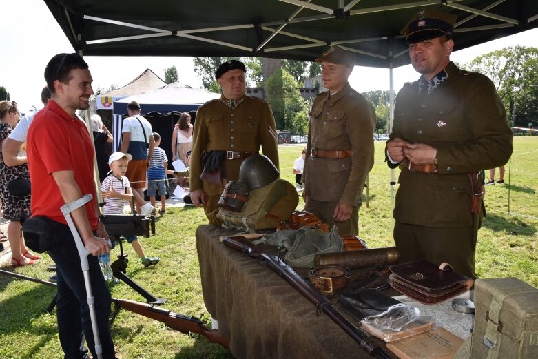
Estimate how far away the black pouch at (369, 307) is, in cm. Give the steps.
Endpoints: (338, 301), (400, 302)
Real span ≈ 25.1 cm
Apparent span = √((400 − 338)² + (302 − 301)²) = 62 px
Focal length ≈ 370 px
Distance = focal length × real span / apparent span = 370 × 25.1 / 62 = 149.8 cm
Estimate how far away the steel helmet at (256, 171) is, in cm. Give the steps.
Endpoints: (239, 172), (279, 173)
Real span ≈ 30.0 cm
Apparent span = √((279 − 239)² + (173 − 172)²) = 40 px
Distance = focal length × real span / apparent span = 370 × 30.0 / 40 = 277.5 cm
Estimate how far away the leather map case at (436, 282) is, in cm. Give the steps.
Endpoints: (388, 280), (472, 286)
Real span ≈ 35.7 cm
Apparent span = √((472 − 388)² + (286 − 280)²) = 84 px
Distance = focal length × real span / apparent span = 370 × 35.7 / 84 = 157.3 cm
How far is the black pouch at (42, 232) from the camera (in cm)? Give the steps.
Endpoints: (22, 229), (67, 229)
Real span ≈ 26.9 cm
Apparent span = 67 − 22 = 45 px
Distance = focal length × real span / apparent span = 370 × 26.9 / 45 = 221.2 cm
